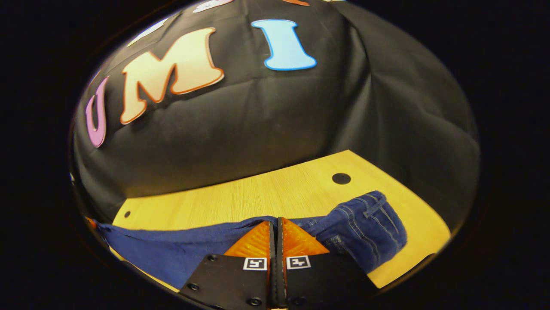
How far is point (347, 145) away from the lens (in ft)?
1.685

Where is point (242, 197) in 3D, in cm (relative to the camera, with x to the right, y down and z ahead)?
(-7.7, 10.5, 31.3)

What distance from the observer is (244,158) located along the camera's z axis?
0.426 m

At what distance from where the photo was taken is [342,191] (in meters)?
0.261

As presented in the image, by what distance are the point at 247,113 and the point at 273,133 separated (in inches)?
4.16

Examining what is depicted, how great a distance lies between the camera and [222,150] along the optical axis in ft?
1.314

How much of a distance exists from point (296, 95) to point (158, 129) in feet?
1.489

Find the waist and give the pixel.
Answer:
[369, 224]

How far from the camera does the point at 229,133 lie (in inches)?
15.08

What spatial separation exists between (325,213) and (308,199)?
5.5 cm

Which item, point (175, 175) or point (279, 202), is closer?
point (279, 202)

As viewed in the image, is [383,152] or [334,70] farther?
[383,152]

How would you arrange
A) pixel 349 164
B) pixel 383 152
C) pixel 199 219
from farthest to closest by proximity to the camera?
pixel 383 152 → pixel 349 164 → pixel 199 219

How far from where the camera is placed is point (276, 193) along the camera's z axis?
302mm

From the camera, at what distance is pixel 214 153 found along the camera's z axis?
15.67 inches

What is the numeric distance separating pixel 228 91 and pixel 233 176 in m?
0.299

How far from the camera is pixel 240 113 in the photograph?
1.195 feet

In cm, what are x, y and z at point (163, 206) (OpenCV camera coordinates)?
(-35.6, 17.2, 31.0)
